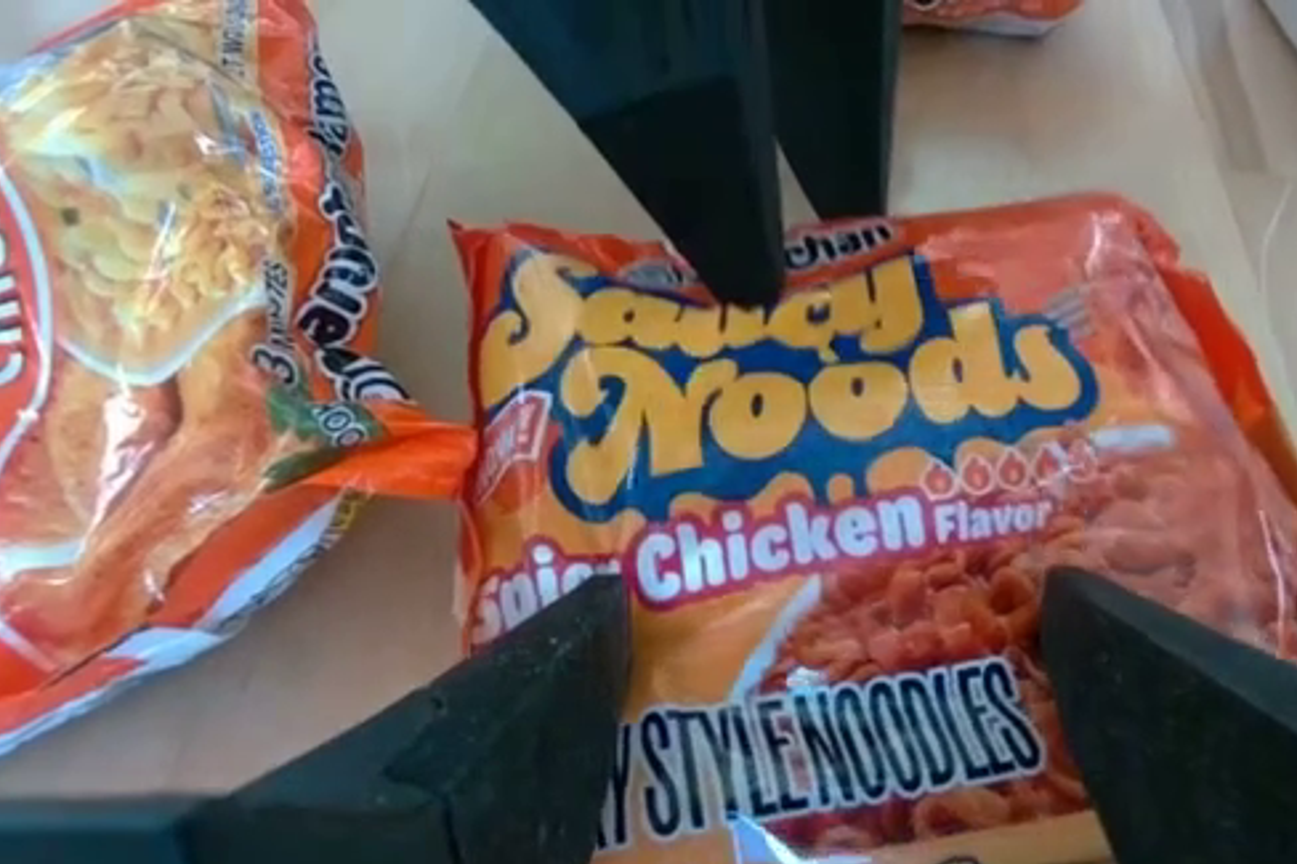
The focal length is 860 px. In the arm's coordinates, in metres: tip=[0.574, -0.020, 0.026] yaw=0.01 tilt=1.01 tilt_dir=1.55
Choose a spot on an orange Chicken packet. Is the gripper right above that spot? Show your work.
Orange Chicken packet: pixel (110, 346)
Where the gripper would land: (824, 623)
Error right in the image ~ -0.099 m
Error up in the image ~ 0.035 m
Image right, in the arm's axes = (cos(yaw), sin(yaw)) = (cos(0.01), sin(0.01)) = (1.000, 0.010)
Image up, in the arm's axes = (-sin(yaw), cos(yaw)) = (-0.010, 1.000)
Move = error right * image right + error up * image up = -0.099 * (1.000, 0.010) + 0.035 * (-0.010, 1.000) = (-0.099, 0.034) m
Goal = tip + move = (0.574, -0.020) + (-0.099, 0.034) = (0.475, 0.014) m
Length of the move = sqrt((-0.099)**2 + 0.034**2) = 0.105 m
Lined up (within 0.02 m)? 0.105 >= 0.02, so no
